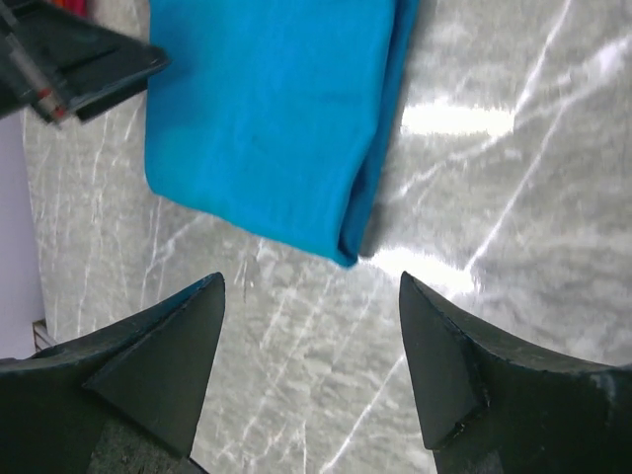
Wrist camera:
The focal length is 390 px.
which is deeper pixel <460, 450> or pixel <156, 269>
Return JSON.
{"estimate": "pixel <156, 269>"}
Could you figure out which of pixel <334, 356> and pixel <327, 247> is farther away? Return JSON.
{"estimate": "pixel <334, 356>"}
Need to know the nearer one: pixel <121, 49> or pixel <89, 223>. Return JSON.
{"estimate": "pixel <121, 49>"}
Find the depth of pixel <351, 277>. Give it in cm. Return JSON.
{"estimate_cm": 27.9}
